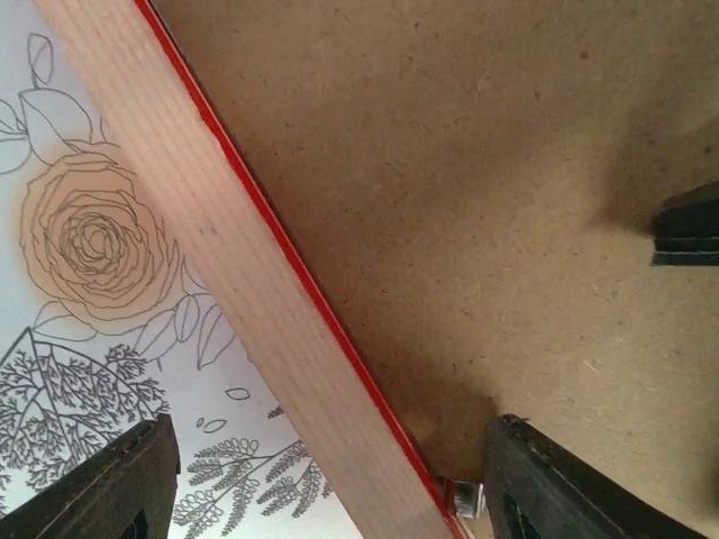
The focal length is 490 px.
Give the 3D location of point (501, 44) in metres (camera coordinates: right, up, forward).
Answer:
(0.024, 0.038, 0.085)

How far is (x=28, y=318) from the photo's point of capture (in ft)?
0.353

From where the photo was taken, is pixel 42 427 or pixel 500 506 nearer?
pixel 500 506

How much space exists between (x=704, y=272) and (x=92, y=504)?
10.6 cm

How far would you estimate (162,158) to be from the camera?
3.21 inches

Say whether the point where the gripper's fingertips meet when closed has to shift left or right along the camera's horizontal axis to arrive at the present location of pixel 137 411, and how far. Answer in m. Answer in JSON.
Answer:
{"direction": "left", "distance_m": 0.046}

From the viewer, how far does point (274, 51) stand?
8.6 cm

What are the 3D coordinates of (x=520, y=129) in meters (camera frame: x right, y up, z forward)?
(0.028, 0.025, 0.088)

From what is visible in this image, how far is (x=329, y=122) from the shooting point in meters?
0.088

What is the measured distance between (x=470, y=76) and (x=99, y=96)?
64mm

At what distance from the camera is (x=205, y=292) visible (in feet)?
0.347

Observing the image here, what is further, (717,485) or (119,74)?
(717,485)

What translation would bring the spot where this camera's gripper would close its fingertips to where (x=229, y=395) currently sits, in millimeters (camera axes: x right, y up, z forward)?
(-24, 5, 15)

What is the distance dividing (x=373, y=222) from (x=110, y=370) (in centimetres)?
7.1

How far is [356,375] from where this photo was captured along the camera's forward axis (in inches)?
3.51

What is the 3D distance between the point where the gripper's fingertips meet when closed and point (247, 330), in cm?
2.8

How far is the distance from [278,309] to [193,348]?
0.033m

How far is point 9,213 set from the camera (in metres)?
0.103

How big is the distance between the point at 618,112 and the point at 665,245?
0.078 feet

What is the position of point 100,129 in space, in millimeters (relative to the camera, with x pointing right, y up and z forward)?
(-56, 30, 100)

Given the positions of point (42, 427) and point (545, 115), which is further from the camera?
point (42, 427)

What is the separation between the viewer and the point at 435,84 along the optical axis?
0.283 ft

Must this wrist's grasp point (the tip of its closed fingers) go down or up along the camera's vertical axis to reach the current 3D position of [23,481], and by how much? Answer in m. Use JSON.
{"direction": "down", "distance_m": 0.019}

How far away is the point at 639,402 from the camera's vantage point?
97mm
